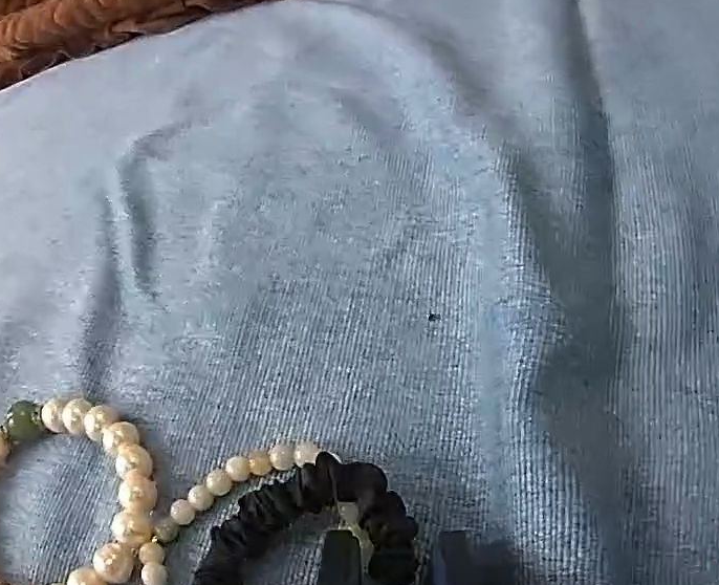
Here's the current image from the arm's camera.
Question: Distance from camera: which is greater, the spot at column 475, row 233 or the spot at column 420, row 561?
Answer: The spot at column 475, row 233.

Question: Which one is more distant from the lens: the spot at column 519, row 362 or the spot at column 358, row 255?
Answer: The spot at column 358, row 255.

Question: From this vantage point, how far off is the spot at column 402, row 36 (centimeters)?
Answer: 25.2 cm.

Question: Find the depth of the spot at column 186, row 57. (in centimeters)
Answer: 30.6 cm.

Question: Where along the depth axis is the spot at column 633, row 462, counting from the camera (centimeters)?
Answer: 11.7 cm.

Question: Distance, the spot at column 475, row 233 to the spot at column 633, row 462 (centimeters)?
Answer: 7.3 cm.

